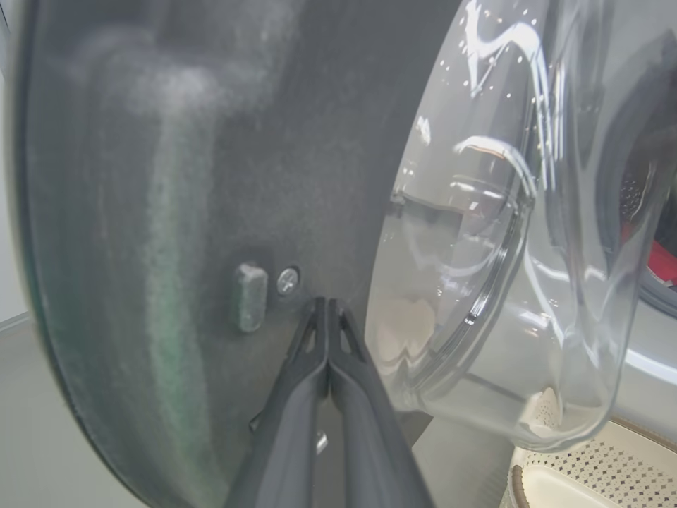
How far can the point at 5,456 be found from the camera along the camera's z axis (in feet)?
1.503

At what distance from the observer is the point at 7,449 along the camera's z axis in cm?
46.6

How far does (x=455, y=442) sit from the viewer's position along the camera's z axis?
1.766ft

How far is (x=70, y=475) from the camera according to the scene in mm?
450
